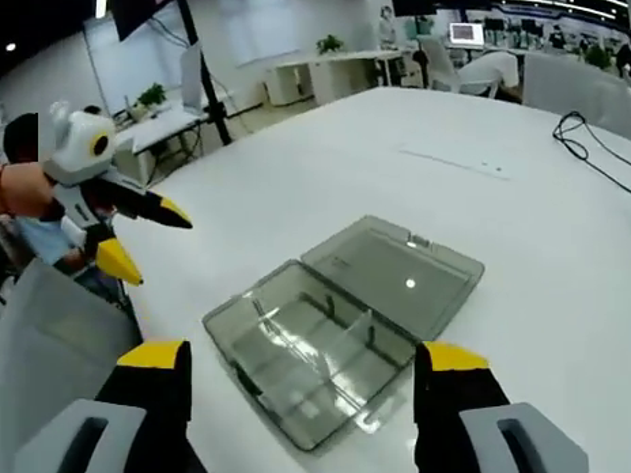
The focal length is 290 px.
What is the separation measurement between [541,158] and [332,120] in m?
0.61

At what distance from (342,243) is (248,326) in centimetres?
13.9

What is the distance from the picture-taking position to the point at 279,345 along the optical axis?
26.5 centimetres

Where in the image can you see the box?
[336,321]

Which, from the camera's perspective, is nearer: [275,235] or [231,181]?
[275,235]

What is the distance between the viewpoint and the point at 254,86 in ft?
15.45

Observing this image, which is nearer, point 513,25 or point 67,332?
point 67,332

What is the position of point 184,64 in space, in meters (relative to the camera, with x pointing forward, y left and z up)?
(0.809, 0.463, 0.605)

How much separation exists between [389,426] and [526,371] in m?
0.13

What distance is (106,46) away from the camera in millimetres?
3024

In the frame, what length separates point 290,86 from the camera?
14.472ft

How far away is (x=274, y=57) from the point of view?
184.15 inches

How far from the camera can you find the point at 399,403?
0.17m

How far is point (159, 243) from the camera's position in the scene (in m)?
0.45

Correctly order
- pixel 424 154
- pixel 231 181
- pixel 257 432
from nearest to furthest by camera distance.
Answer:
pixel 257 432, pixel 424 154, pixel 231 181

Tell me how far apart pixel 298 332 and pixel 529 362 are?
0.750ft

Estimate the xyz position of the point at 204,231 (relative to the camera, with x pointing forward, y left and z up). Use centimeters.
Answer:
(45.8, 18.5, 0.6)

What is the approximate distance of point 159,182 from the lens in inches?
27.71
